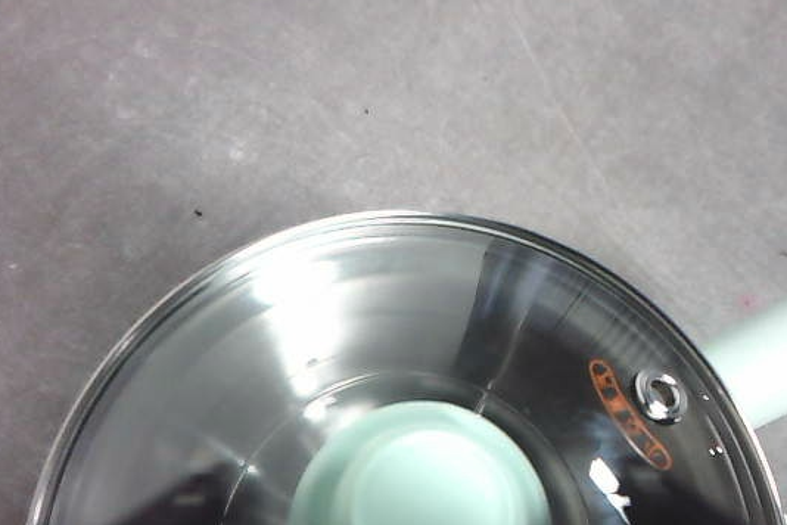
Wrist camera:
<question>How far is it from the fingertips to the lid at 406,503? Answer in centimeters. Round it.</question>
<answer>~2 cm</answer>
